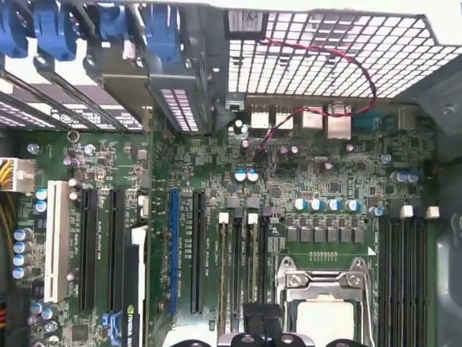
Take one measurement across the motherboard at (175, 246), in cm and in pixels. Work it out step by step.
Real span ≈ 31.4 cm
Edges: (20, 253), (434, 237)
Span in pixels = sqrt((434 - 20)^2 + (253 - 237)^2) = 414 px
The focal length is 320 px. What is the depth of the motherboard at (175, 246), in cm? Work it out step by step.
Distance from the camera = focal length * real span / span in pixels = 320 * 31.4 / 414 = 24.3 cm
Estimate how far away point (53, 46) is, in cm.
12.0
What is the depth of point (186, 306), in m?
0.237
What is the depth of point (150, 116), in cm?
17.3
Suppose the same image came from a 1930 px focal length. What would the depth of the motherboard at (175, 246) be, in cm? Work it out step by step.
Distance from the camera = focal length * real span / span in pixels = 1930 * 31.4 / 414 = 146.4 cm
